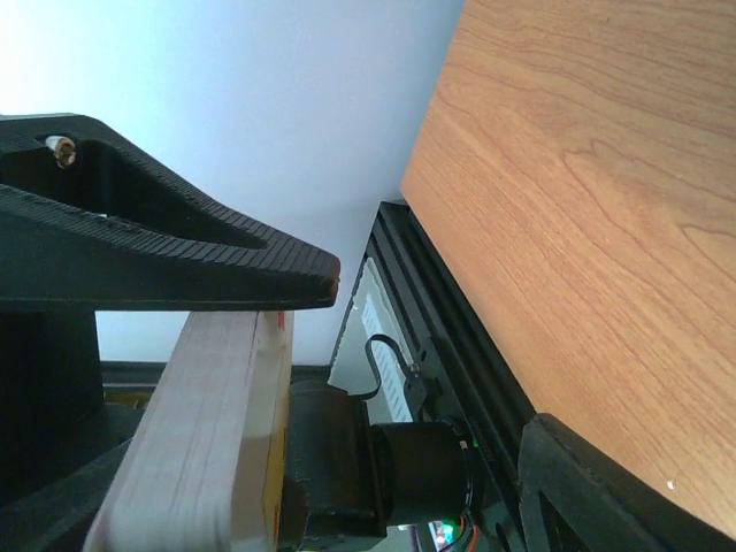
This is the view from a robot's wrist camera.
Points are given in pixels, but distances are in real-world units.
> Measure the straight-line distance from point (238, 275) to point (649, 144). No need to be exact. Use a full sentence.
Measured point to point, point (238, 275) and point (649, 144) are 8 inches apart.
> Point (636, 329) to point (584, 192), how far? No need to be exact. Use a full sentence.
A straight line from point (636, 329) to point (584, 192) would be 3 inches long.
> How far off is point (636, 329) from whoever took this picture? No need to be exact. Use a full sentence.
In this image, the depth of point (636, 329) is roughly 8 inches.
